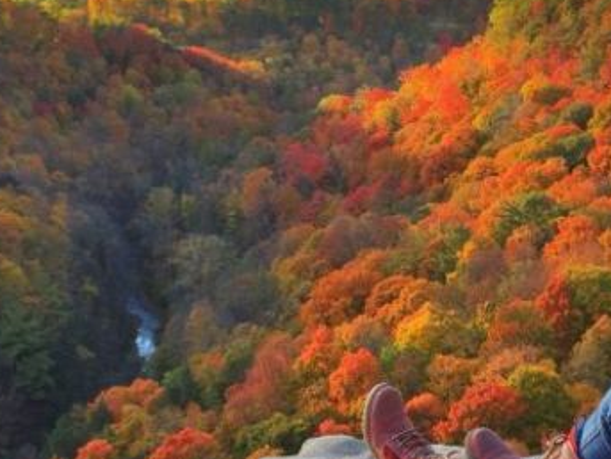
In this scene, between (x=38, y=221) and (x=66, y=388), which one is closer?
(x=66, y=388)

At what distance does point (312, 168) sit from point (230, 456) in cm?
3658

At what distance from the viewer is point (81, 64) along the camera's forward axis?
77956 mm

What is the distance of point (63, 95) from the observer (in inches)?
2879

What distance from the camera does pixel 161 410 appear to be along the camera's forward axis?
31.9 m

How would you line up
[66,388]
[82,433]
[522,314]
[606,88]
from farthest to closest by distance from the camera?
[606,88]
[66,388]
[82,433]
[522,314]

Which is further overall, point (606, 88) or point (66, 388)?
point (606, 88)

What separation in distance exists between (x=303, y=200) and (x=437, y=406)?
115ft

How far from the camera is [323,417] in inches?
934

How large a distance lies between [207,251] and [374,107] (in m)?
21.3

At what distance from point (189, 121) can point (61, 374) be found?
35.8m

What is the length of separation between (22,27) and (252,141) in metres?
21.7

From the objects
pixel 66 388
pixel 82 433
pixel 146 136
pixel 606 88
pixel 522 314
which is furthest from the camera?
pixel 146 136

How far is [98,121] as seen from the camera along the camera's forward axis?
232 feet

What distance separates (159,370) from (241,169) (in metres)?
25.9

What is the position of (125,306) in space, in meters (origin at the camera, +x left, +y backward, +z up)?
(8.69, -50.51, -3.79)

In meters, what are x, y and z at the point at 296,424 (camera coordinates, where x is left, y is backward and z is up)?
(0.19, -22.93, -4.39)

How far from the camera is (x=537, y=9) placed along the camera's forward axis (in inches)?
2354

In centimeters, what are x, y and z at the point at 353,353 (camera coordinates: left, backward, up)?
(-129, -2696, -329)

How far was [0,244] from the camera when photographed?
46619 mm

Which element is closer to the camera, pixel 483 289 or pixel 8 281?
pixel 483 289

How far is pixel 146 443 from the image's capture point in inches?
1112

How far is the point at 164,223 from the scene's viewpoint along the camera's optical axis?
57.3 meters
